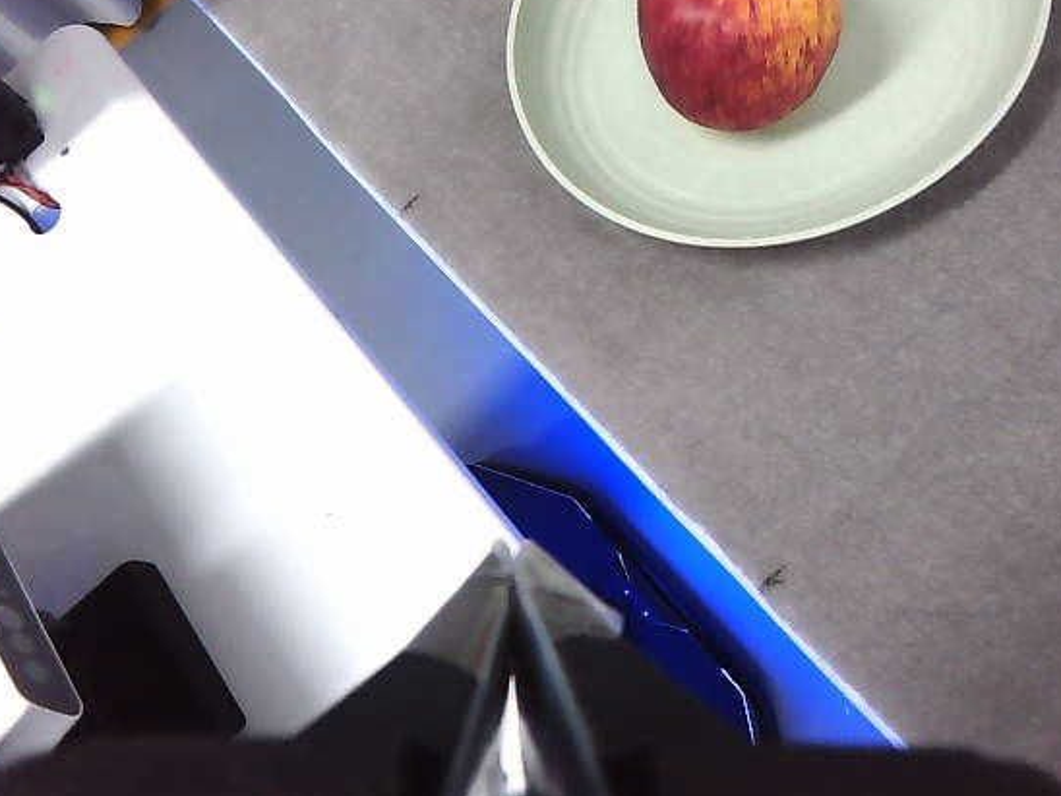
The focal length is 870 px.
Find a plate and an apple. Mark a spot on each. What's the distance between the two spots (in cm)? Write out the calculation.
Plate: pixel (945, 16), depth ≈ 33.2 cm
Apple: pixel (738, 18), depth ≈ 28.8 cm
Difference in the image plane ≈ 9.2 cm
Depth difference = 33.2 - 28.8 = 4.4 cm
Straight-line distance = √(difference in the image plane² + depth difference²) = √(9.2² + 4.4²) = 10.2 cm
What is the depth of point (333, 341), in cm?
38.1
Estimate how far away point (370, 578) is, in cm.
34.7
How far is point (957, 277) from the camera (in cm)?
31.1
